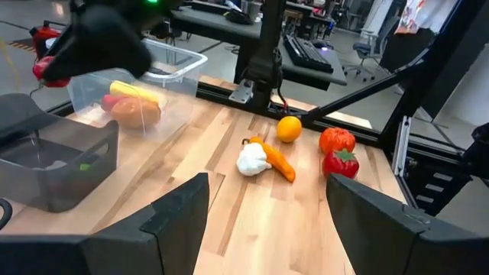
If this photo were flipped vertically, top to bottom, would the orange fruit near 289,126 be on the right or left side of the small red pepper near 41,64? Right
Measuring horizontal pixel position from the image's left edge, is the orange fruit near 289,126 farther from that edge than the small red pepper near 41,64? Yes
Scrolling through this picture from its upper end, which of the orange fruit near 289,126 or the small red pepper near 41,64 do you come across first? The small red pepper
